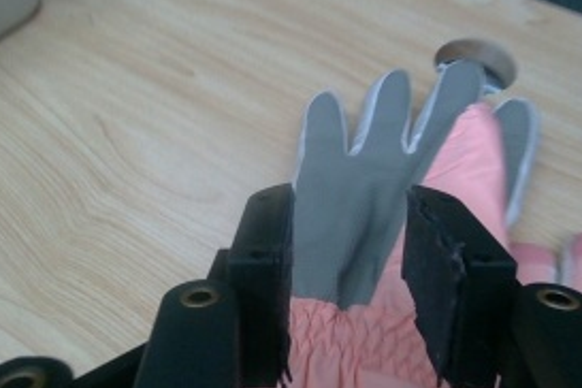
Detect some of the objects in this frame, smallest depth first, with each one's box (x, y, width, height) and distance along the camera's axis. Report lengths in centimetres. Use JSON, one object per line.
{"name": "round metal object", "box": [537, 288, 43, 23], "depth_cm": 8.7}
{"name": "round metal object", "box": [179, 288, 41, 19], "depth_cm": 8.9}

